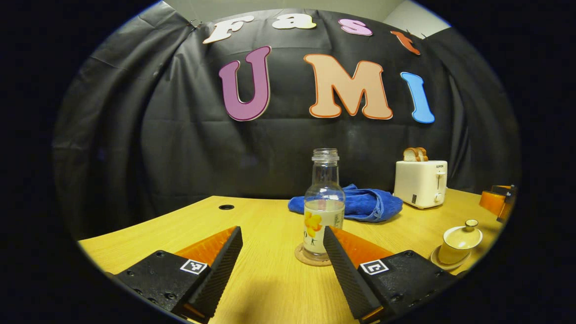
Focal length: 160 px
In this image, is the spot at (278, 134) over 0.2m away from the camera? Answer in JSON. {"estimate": true}
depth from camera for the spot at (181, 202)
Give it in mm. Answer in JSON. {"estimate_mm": 563}
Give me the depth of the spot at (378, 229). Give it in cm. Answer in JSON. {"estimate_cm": 26.9}
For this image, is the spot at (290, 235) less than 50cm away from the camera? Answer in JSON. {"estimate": true}
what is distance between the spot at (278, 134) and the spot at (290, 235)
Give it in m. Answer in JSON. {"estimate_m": 0.371}
